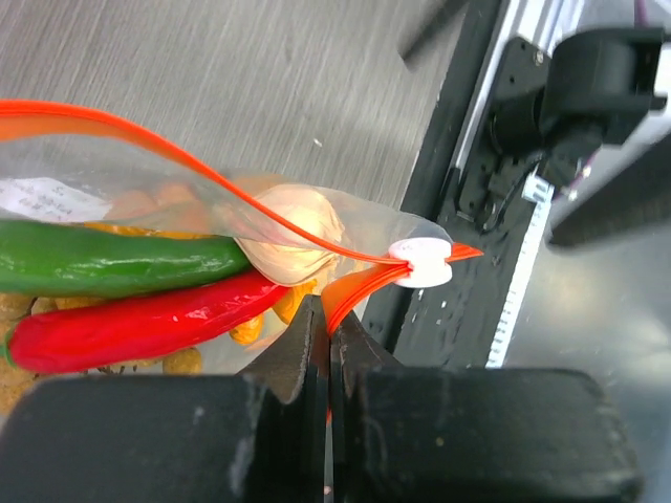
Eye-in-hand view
Distance of the beige garlic bulb at (297, 258) relative to the spot at pixel (168, 303)? Give it in mm.
63 millimetres
Distance of the red-orange zipper at (362, 286) relative to the spot at pixel (434, 140)? Give it in mm.
330 millimetres
Distance of the red chili at (127, 324) relative to the green vegetable at (106, 263)? Give it in mm.
28 millimetres
Distance of the spot at pixel (541, 47) relative to the spot at pixel (155, 286)? Give it in mm.
464 millimetres
Distance of the spot at pixel (199, 153) relative to the spot at pixel (425, 354)? Give it in mm.
275 millimetres
Estimate the distance from the camera to the red chili at (127, 324). Give it in mm.
176 millimetres
Going by depth from the camera, is the red-orange zipper at (362, 286) the nearer one relative to the green vegetable at (106, 263)? (Y/N)
Y
Give the depth of the beige garlic bulb at (297, 258) relative to the camera. Give it in mm.
174 millimetres
